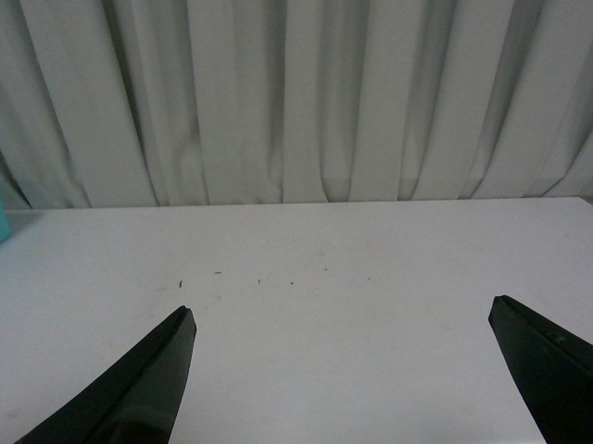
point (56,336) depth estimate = 43.9 cm
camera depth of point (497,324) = 9.5 cm
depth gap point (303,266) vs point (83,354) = 14.0 cm
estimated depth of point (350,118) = 59.8 cm
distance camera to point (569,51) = 52.8 cm
